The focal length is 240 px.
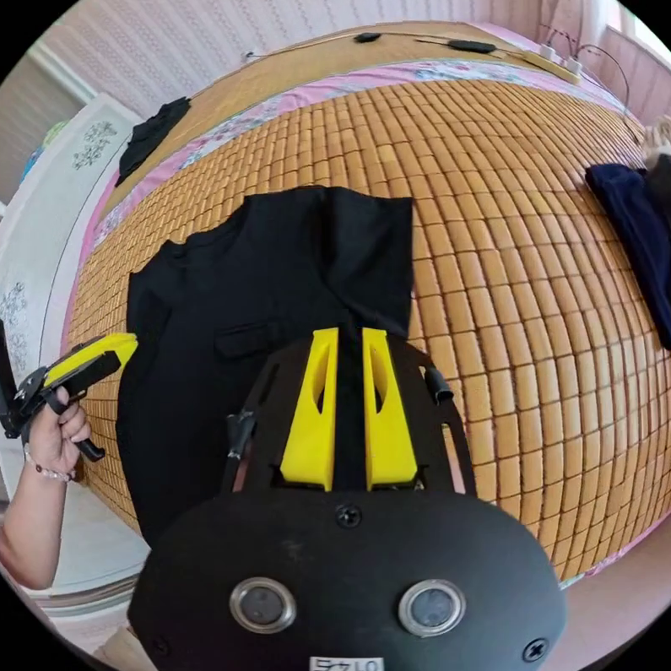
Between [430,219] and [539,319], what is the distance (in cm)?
14.6

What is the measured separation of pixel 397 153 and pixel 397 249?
0.523ft

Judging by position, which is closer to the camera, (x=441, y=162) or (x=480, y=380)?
(x=480, y=380)

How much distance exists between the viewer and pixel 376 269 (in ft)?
0.713

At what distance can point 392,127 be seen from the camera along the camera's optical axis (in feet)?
0.851

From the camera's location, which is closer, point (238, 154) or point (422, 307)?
point (422, 307)

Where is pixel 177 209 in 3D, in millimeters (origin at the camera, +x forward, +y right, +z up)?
(381, -327, 253)

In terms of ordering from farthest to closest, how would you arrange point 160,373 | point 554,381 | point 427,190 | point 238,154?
point 238,154
point 160,373
point 427,190
point 554,381

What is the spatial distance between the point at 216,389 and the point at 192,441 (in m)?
0.079

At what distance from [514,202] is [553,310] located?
0.424 feet

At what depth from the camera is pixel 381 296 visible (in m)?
0.211

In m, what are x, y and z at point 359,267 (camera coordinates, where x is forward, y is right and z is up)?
(0.222, 0.024, 0.066)

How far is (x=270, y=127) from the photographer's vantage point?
0.353 metres

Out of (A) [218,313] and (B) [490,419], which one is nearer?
(B) [490,419]

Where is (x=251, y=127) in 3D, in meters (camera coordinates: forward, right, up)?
(0.382, -0.195, 0.460)

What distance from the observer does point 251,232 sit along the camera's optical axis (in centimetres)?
27.7

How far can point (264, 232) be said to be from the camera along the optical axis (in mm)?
270

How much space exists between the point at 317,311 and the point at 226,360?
0.396 ft

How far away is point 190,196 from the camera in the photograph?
1.241 feet

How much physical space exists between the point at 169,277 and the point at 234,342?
18.5 cm

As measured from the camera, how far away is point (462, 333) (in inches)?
7.31

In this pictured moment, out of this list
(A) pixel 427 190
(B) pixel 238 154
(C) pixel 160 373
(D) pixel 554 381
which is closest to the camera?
(D) pixel 554 381

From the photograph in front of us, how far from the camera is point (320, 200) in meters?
0.251
